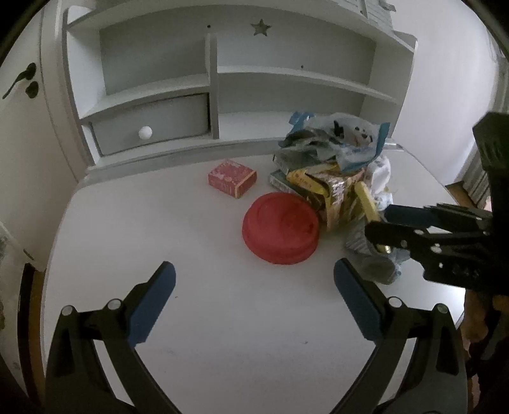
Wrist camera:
Can I get the width of the small red box?
A. 5.4 cm B. 2.7 cm
-> A. 5.4 cm
How far would I have to move to get from the red round lid at pixel (282, 228) to the white desk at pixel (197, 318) in a straight line?
A. 6.7 cm B. 11.6 cm
-> B. 11.6 cm
Say the depth of the white desk.
A. 27.6 cm B. 14.1 cm
-> B. 14.1 cm
